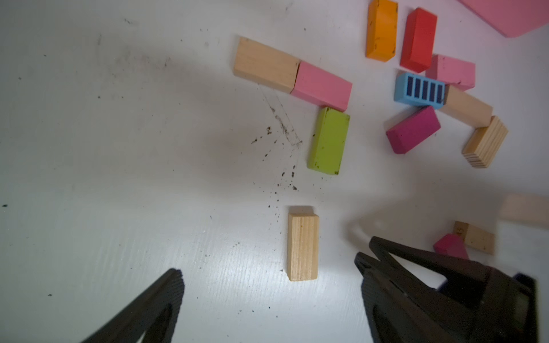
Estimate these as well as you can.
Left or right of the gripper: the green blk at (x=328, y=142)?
Right.
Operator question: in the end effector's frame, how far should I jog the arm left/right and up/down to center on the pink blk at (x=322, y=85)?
Right: 4.8 cm, up: 7.3 cm.
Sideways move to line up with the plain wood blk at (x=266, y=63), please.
Left: 0.7 cm.
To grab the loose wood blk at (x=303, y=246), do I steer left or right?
Right.
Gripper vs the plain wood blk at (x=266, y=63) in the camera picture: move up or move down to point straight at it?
Up.
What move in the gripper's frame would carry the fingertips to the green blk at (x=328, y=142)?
Right: 5.5 cm, up: 2.5 cm, forward: 12.1 cm.
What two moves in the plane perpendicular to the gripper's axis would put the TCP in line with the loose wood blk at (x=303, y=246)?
Right: 2.9 cm, down: 6.0 cm.
